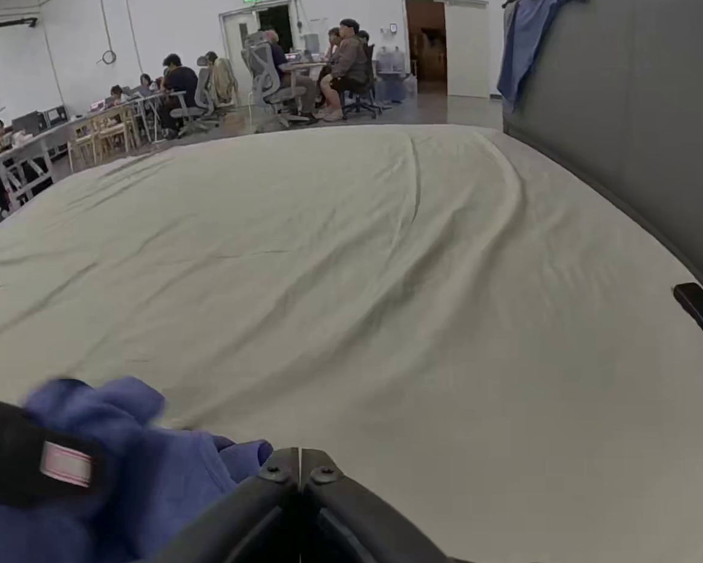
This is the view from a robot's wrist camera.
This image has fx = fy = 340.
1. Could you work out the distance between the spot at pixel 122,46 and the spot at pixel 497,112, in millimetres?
7531
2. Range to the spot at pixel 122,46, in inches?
203.2
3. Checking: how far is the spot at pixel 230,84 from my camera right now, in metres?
4.936
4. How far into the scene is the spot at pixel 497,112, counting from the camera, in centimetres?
496.7
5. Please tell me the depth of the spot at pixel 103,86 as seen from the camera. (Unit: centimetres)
560.1
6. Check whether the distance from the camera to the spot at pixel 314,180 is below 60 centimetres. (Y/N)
N.
